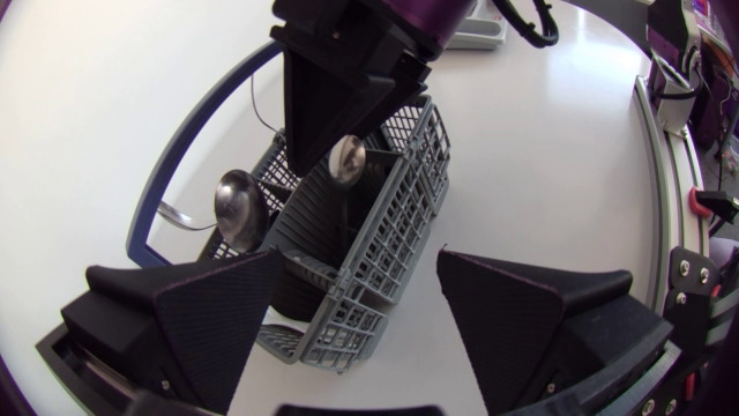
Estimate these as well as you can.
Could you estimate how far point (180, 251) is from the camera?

17.4 inches, roughly.

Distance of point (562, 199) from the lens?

Around 8.3 inches.

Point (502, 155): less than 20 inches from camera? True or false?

True.

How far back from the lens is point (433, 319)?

Its depth is about 8.2 inches.

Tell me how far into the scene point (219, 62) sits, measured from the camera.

It's 23.5 inches away.

